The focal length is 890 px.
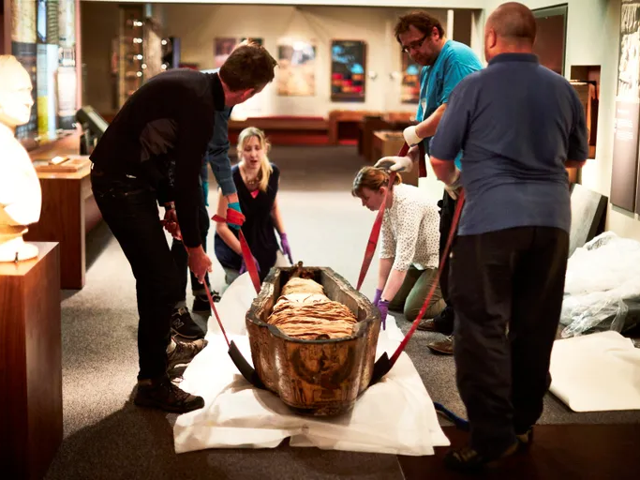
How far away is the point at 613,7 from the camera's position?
18.1 feet

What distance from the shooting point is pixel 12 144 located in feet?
9.59

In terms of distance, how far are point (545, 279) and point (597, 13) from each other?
11.2 ft

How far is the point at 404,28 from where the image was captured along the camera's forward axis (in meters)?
4.15

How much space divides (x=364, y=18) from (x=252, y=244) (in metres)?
13.6

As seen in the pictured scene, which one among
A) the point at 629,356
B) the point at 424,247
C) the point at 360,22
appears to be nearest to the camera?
the point at 629,356

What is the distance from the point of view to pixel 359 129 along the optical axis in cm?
1583

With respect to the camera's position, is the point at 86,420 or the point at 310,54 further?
the point at 310,54

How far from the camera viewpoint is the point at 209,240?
742 centimetres

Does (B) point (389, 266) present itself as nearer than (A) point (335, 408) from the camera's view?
No

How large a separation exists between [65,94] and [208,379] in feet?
15.9

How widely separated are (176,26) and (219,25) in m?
0.88

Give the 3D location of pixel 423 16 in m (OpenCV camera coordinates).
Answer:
(0.48, -1.04, 4.14)

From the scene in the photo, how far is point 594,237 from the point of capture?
18.2 ft

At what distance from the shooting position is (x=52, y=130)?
24.3 ft

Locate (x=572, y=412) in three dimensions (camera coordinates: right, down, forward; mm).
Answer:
(1032, 704, 3665)

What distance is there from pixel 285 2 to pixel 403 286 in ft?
12.3

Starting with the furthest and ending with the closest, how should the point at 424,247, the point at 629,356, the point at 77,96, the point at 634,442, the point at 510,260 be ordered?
the point at 77,96 > the point at 424,247 > the point at 629,356 > the point at 634,442 > the point at 510,260

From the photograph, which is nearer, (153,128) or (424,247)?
(153,128)

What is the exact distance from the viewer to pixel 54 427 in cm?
317

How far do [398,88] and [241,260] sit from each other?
13405 millimetres

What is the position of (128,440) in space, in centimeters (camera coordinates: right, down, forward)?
(-71, 74, 330)

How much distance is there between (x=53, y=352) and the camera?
10.3 feet
